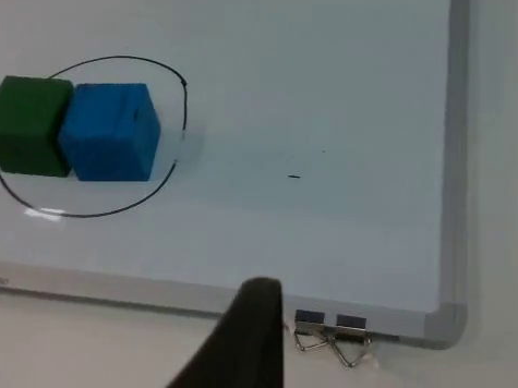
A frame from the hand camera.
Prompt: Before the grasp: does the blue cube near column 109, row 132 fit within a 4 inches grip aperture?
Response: Yes.

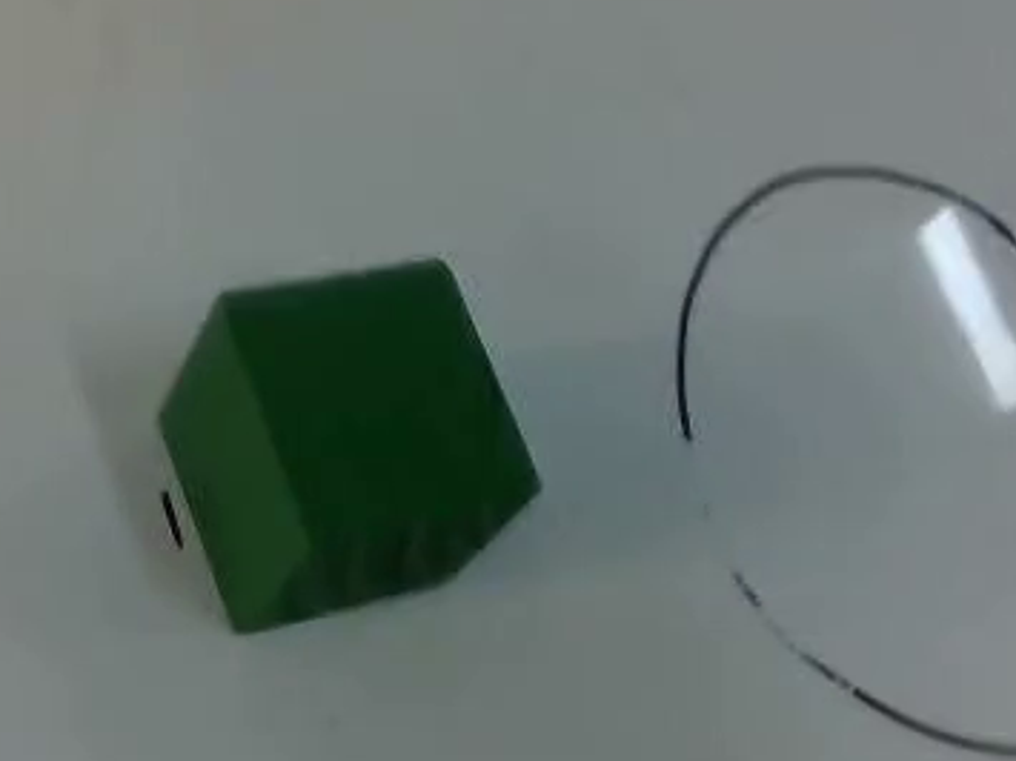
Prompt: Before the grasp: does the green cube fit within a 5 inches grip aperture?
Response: Yes.

